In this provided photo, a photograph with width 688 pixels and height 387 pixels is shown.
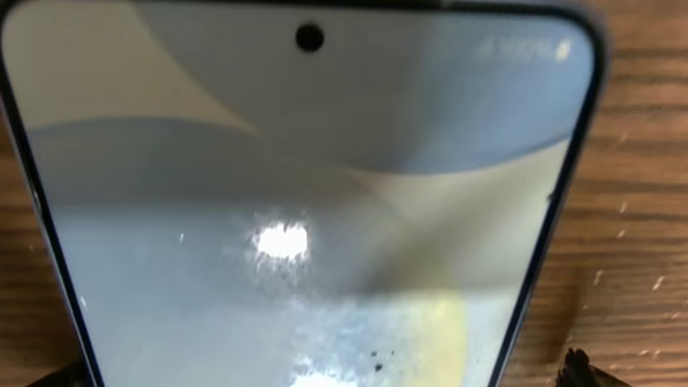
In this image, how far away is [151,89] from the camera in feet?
0.203

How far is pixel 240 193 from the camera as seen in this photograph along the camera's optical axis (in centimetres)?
6.9

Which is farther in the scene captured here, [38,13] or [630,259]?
[630,259]

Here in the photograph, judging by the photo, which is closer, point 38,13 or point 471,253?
point 38,13

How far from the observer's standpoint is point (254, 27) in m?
0.059

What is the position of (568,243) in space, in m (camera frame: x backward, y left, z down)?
(-0.085, -0.040, 0.009)

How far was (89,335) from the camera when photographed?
3.16 inches

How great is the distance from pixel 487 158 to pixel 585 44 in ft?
0.063

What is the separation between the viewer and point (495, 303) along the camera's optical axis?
0.082m

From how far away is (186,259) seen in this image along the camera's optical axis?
0.243 feet

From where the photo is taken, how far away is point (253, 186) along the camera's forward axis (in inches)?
2.72

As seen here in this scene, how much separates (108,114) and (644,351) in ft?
0.370

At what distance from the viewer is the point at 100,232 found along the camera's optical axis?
7.1cm

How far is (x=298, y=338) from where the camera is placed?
3.27 inches

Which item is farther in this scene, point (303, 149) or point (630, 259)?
point (630, 259)

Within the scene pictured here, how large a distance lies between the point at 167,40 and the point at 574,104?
0.180ft

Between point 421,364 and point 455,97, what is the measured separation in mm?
50

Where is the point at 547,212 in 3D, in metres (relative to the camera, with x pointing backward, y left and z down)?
(-0.075, -0.032, 0.003)

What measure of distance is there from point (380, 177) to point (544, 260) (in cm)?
3.9

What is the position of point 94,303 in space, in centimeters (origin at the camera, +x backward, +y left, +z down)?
(-7.7, 4.2, 1.8)

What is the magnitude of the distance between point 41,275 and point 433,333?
0.070 meters
